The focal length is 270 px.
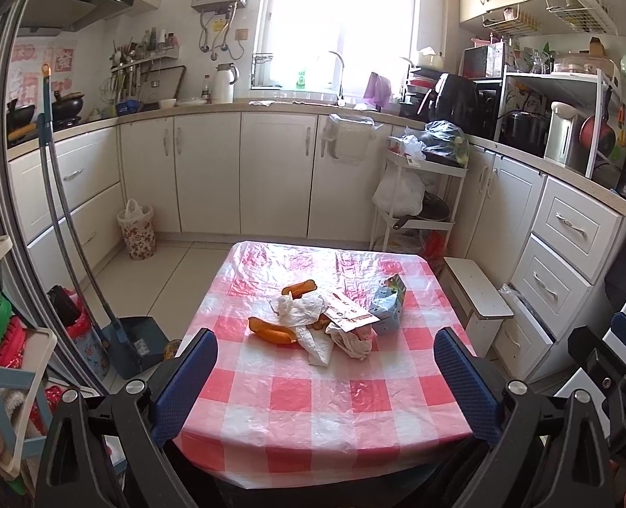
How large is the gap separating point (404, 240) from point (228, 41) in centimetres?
172.6

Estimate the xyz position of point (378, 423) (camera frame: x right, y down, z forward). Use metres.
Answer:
(0.084, 0.223, 0.296)

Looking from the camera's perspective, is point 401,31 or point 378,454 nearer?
point 378,454

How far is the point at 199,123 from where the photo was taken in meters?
1.155

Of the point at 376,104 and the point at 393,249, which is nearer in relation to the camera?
the point at 393,249

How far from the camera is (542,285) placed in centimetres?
64.8

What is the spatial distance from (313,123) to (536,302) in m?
1.212

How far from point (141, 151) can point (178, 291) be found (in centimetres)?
80.5

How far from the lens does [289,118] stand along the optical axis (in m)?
1.172

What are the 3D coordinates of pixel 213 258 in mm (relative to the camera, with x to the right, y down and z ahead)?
(-545, 24, 1406)

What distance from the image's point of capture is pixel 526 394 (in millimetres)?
54

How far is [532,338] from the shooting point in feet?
2.099

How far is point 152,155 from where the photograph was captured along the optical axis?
1.212m

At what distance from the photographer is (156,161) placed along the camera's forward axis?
1.235 meters

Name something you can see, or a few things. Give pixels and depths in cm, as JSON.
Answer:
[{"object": "wheeled rack", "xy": [433, 167], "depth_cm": 102.5}, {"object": "crushed blue-green carton", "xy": [387, 305], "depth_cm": 43.8}, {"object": "floral waste bin", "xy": [137, 233], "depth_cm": 123.4}, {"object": "white stool", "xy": [477, 295], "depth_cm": 83.8}, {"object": "torn printed wrapper", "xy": [348, 314], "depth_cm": 43.0}, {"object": "red-and-white checked cloth", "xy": [326, 404], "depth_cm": 32.2}]

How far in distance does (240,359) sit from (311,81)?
1.779m

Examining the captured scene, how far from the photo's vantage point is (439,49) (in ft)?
4.337

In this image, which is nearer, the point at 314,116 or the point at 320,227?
the point at 314,116
